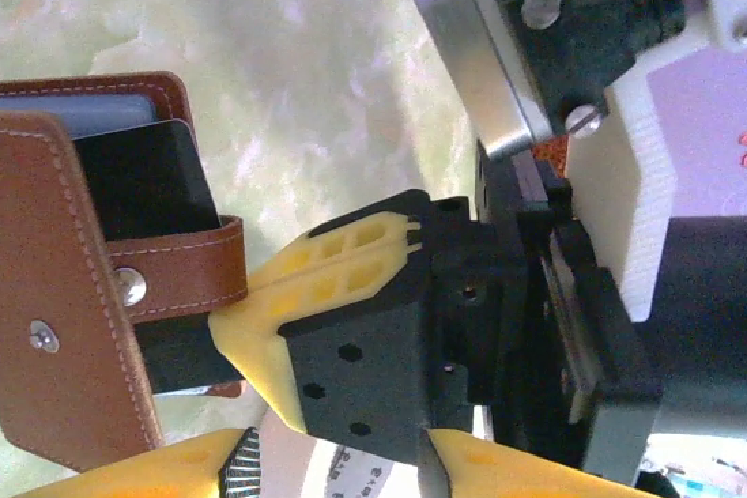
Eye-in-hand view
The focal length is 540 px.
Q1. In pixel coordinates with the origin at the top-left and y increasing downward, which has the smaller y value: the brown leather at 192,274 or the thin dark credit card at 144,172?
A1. The thin dark credit card

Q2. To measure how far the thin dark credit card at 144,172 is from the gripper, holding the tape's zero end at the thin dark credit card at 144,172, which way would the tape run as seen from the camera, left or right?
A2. Right

